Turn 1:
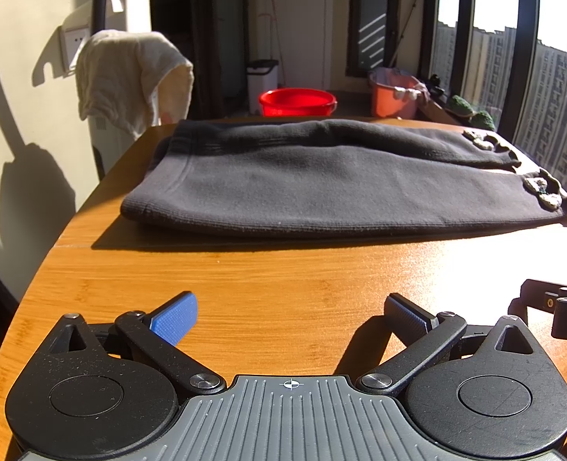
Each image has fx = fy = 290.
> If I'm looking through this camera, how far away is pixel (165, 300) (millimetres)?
162 mm
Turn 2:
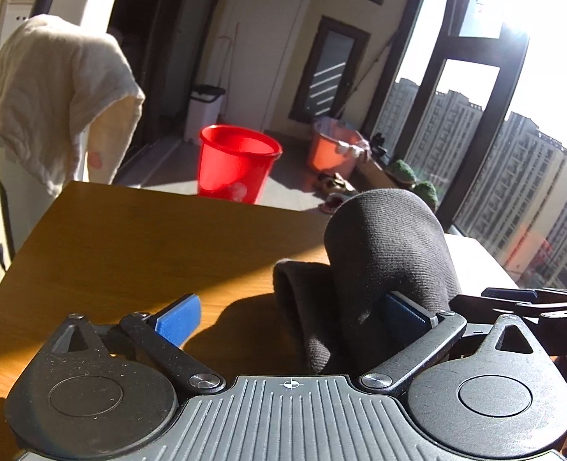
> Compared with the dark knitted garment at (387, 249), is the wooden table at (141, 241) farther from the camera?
Yes
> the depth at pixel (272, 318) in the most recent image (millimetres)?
192 mm
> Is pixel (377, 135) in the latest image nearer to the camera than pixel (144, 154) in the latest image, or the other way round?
Pixel (144, 154) in the latest image
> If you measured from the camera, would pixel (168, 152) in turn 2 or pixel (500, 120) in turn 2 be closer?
Pixel (500, 120) in turn 2
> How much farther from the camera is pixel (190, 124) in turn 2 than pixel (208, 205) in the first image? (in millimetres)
1547 mm
